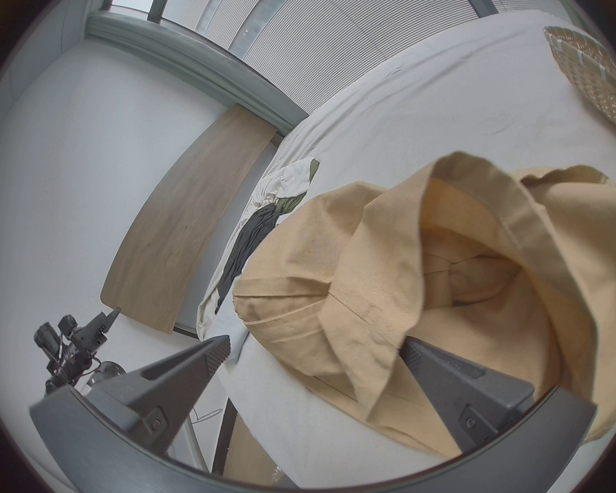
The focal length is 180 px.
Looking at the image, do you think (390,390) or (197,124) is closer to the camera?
(390,390)

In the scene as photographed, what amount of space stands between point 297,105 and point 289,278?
4.418ft

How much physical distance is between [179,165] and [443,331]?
1183 mm

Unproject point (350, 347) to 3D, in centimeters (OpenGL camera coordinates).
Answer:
(2.5, -6.0, -9.6)

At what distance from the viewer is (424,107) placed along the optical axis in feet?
0.766

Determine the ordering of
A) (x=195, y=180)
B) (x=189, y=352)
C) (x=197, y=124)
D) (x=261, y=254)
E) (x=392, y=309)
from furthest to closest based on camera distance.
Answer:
(x=197, y=124)
(x=195, y=180)
(x=261, y=254)
(x=392, y=309)
(x=189, y=352)

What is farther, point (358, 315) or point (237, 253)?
point (237, 253)

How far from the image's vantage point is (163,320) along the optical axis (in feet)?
2.111

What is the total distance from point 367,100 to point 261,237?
20.57 inches

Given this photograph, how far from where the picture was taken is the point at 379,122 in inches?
12.72

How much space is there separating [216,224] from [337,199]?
0.872 m

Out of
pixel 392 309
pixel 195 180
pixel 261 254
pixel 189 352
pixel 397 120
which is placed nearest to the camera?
pixel 189 352

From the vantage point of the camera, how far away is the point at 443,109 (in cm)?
19.6

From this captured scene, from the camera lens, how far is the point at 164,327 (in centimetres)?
63.8

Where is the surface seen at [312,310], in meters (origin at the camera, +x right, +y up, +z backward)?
(0.003, -0.051, -0.136)

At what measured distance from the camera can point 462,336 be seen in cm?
9.5

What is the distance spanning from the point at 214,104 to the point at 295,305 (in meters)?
1.604

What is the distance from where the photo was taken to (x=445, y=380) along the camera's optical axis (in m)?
0.047

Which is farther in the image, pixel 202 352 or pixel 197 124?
pixel 197 124

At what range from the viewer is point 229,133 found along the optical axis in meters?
0.997

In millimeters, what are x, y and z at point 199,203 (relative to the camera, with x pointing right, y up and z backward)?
(-578, 229, -845)

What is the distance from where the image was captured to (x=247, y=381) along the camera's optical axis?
0.264m

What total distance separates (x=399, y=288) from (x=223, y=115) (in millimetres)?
1441
